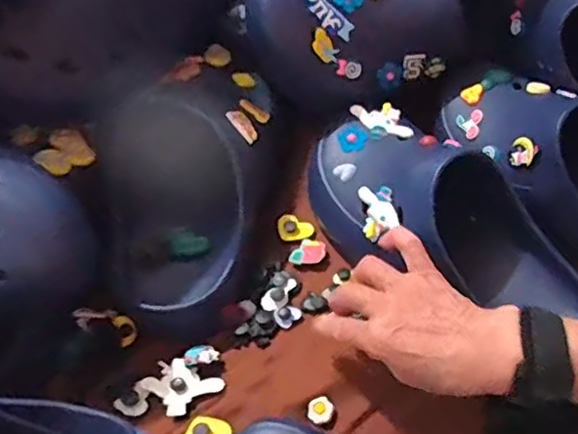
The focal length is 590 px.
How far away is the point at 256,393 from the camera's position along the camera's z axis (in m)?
0.45

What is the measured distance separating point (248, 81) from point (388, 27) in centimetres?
14.3

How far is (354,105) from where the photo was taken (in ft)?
1.81

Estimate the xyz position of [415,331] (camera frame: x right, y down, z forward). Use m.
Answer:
(0.078, 0.071, 0.356)

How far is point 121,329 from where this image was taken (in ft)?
1.63

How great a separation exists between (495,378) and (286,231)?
256mm

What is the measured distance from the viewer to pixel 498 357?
1.110 ft

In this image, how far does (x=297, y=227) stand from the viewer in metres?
0.55

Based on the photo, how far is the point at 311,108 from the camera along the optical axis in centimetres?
56.9

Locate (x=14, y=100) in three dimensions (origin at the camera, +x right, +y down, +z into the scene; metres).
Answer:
(-0.195, -0.082, 0.540)

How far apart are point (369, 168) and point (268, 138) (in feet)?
0.35

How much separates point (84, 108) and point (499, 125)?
0.34m

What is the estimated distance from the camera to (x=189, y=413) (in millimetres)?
455

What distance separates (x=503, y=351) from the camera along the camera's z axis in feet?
1.11

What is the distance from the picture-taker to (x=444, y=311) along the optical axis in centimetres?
36.4

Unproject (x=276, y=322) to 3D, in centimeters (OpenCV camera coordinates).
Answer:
(-0.6, 8.6, 48.8)
